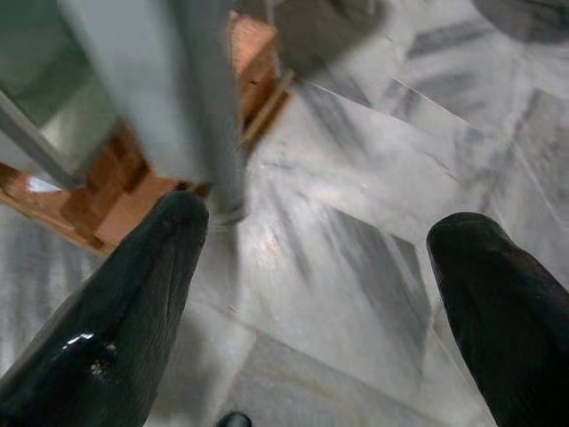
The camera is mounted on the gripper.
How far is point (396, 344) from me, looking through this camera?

It's roughly 72.2 centimetres from the lens.

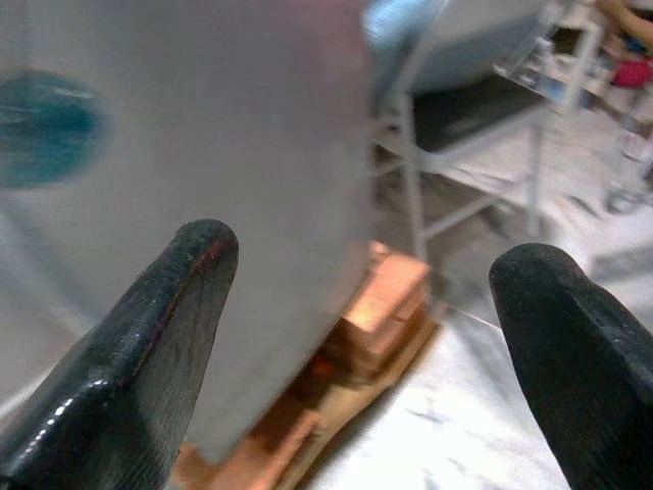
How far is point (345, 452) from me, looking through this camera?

It's roughly 77.3 centimetres from the lens.

